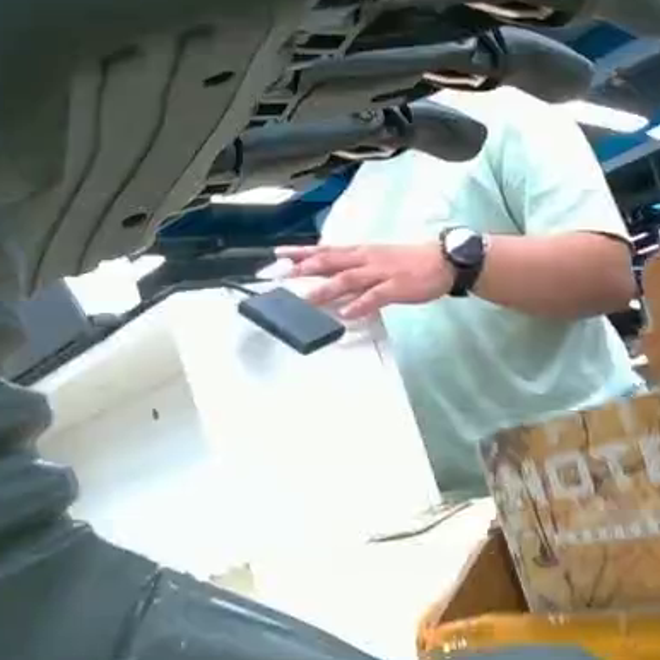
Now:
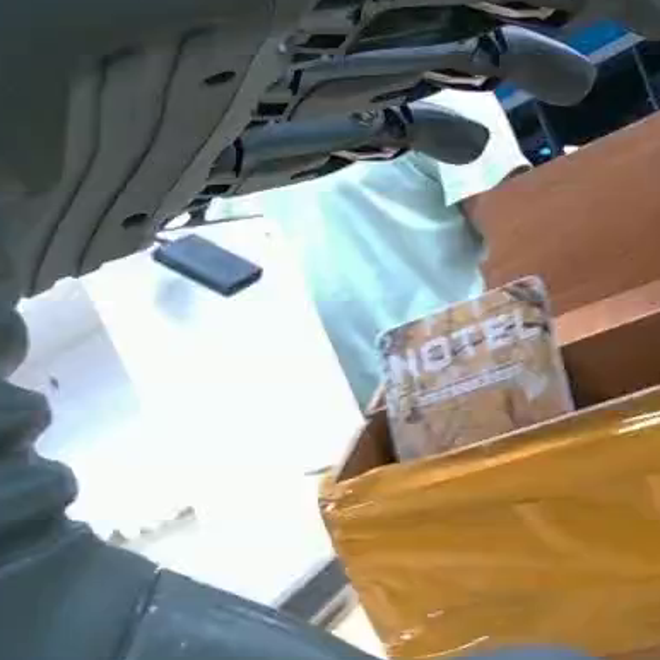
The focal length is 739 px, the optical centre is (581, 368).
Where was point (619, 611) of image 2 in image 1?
out of view
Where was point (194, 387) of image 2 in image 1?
[270, 445]
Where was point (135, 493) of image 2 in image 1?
[216, 538]
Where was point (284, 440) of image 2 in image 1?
[355, 504]
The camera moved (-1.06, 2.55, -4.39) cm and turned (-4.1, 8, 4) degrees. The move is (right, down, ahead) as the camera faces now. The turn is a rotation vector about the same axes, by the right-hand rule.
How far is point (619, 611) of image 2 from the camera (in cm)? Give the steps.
In image 1: out of view, so can't triangulate
Depth by eye: about 17.1 cm
